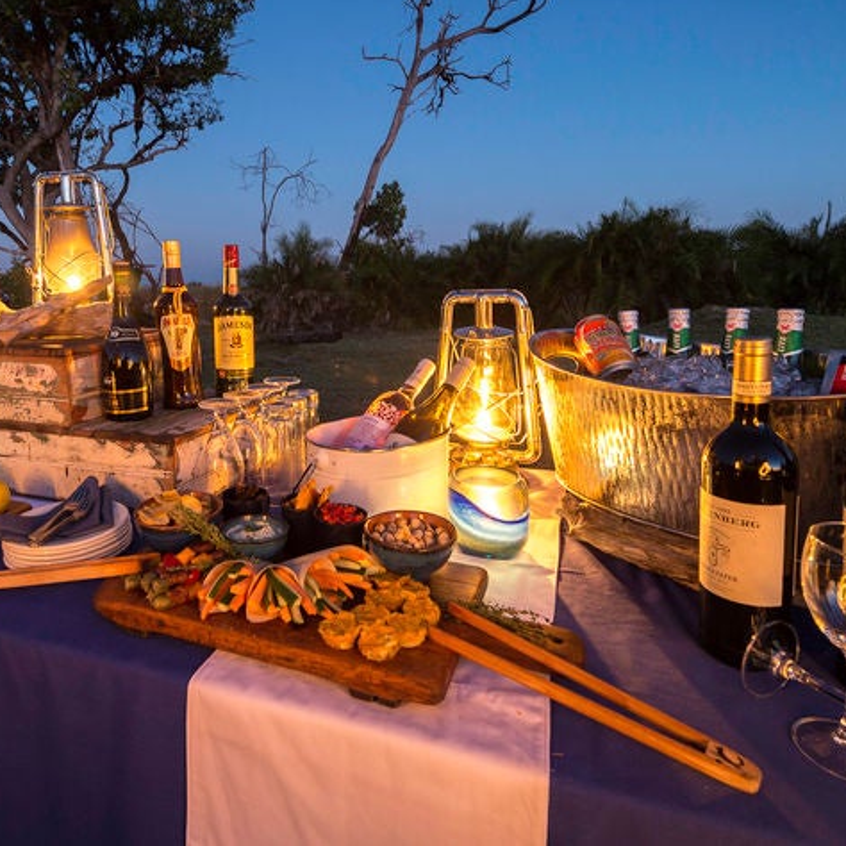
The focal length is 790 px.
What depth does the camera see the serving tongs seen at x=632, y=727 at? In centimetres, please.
63.6
